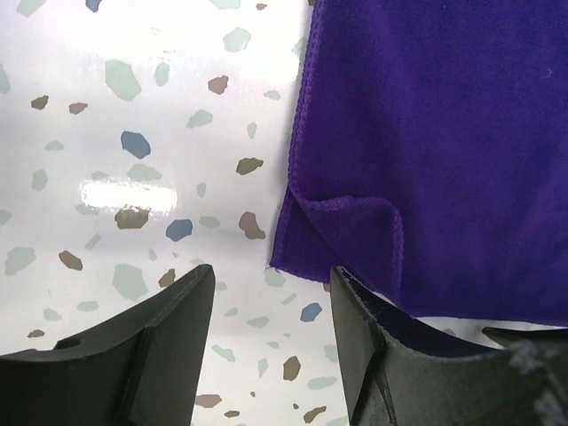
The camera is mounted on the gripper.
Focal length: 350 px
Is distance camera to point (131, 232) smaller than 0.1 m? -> Nope.
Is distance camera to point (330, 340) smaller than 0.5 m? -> Yep.
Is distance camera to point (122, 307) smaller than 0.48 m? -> Yep.
